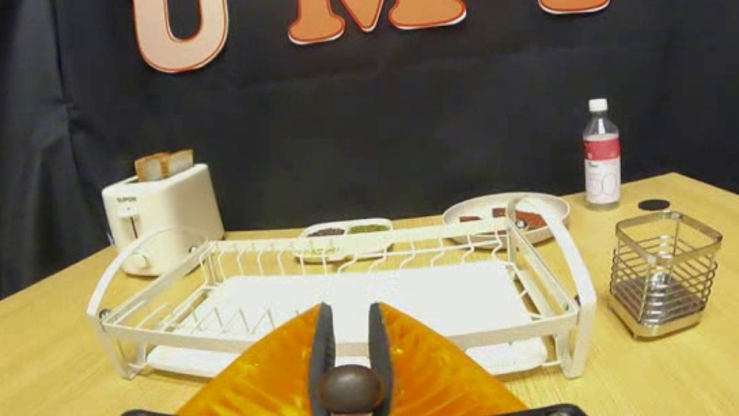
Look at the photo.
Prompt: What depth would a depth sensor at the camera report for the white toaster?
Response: Estimated at 0.569 m.

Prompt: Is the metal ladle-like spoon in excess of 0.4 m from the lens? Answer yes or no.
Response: I can't spot any metal ladle-like spoon.

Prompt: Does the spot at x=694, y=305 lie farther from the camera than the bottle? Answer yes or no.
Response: No.

